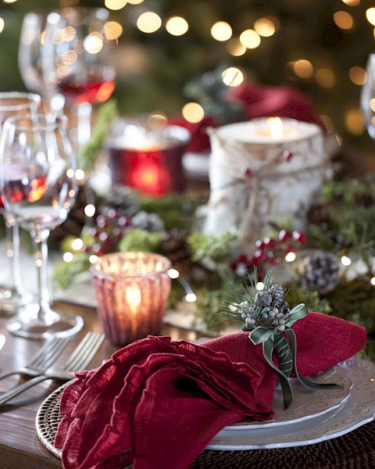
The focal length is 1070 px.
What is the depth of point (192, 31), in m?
2.117
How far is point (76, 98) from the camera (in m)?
1.454
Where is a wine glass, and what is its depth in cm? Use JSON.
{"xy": [79, 60], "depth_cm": 143.4}
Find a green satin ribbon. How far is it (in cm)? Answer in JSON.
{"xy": [269, 349], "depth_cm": 85.3}
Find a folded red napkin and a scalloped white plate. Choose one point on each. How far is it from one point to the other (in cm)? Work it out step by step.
Folded red napkin: pixel (253, 110), depth ≈ 159.3 cm
Scalloped white plate: pixel (303, 401), depth ≈ 85.6 cm
Offset across the image ≈ 31.8 cm
Depth offset = 159.3 − 85.6 = 73.7 cm
Straight-line distance = √(offset across the image² + depth offset²) = √(31.8² + 73.7²) = 80.3 cm
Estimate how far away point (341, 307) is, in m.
1.059
